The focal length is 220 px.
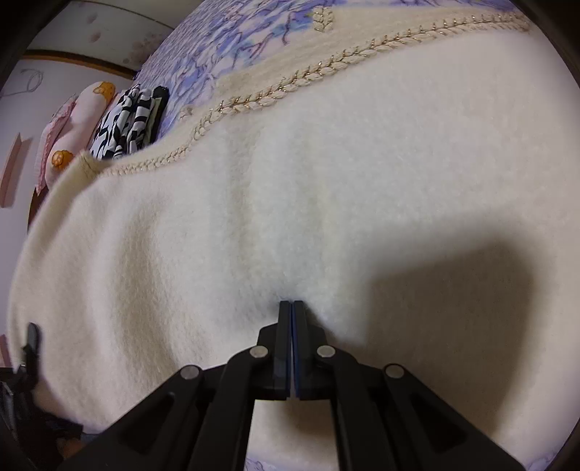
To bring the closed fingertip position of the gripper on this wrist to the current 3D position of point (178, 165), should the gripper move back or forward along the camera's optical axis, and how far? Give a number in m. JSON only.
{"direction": "forward", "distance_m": 0.050}

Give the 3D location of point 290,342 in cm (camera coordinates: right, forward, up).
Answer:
(0.0, 8.6, -3.8)

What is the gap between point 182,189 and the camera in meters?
0.173

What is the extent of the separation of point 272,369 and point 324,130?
12.3cm

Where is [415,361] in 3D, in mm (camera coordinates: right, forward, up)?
(60, 84, -53)

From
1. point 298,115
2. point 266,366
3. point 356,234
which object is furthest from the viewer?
point 298,115

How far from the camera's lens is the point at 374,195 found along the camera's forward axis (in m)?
0.100

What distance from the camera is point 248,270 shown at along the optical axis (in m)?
0.131

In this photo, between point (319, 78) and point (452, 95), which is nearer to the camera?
point (452, 95)

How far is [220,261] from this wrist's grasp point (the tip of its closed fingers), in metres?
0.056

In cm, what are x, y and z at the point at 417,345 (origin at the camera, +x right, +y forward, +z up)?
(5.9, 8.5, -4.5)

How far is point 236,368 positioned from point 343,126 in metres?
0.126

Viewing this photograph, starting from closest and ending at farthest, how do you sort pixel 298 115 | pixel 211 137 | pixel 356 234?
pixel 356 234
pixel 298 115
pixel 211 137

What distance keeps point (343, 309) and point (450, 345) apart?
0.190ft

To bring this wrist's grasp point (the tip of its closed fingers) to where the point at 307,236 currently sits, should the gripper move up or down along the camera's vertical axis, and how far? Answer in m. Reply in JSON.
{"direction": "up", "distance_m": 0.044}

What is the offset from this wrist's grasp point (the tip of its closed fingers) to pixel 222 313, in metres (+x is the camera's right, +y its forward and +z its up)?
(-0.047, 0.011, -0.006)

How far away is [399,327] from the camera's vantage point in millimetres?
91

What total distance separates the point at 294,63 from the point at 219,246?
145 mm

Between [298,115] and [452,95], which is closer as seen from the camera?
[452,95]

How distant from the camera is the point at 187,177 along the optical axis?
0.558 ft

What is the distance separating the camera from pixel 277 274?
0.123 meters

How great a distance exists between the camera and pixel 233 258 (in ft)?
0.446

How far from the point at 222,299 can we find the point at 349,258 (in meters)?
0.086

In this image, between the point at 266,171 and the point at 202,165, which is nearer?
the point at 266,171

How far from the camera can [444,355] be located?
78 millimetres

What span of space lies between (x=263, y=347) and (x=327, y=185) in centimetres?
8.4

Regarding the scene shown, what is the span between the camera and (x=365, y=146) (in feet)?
0.336
